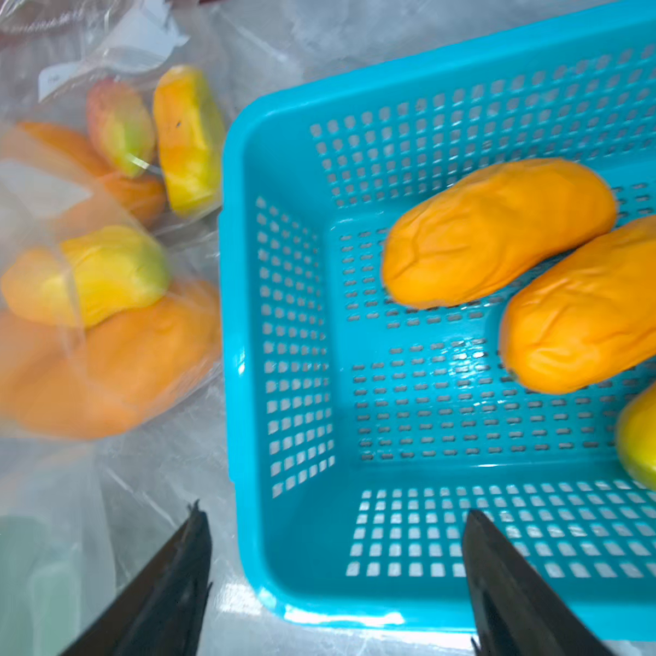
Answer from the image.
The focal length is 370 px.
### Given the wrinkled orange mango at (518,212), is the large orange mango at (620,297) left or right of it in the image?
right

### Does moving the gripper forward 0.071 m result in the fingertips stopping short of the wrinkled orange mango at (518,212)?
yes

